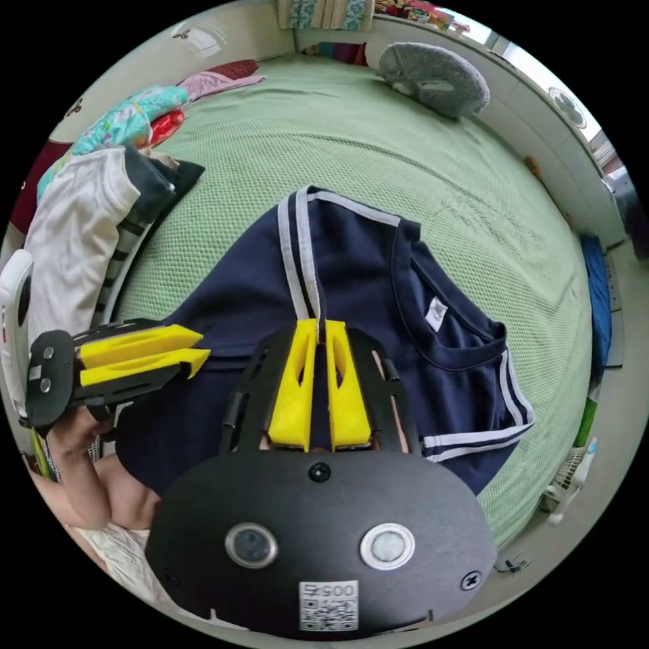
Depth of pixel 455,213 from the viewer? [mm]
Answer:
~225 millimetres
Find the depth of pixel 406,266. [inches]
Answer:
~7 inches
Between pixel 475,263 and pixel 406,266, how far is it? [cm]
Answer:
~13 centimetres
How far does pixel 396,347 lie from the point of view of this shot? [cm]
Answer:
~19 centimetres
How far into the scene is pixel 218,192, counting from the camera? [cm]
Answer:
~20 centimetres
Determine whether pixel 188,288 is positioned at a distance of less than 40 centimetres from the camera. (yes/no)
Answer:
yes
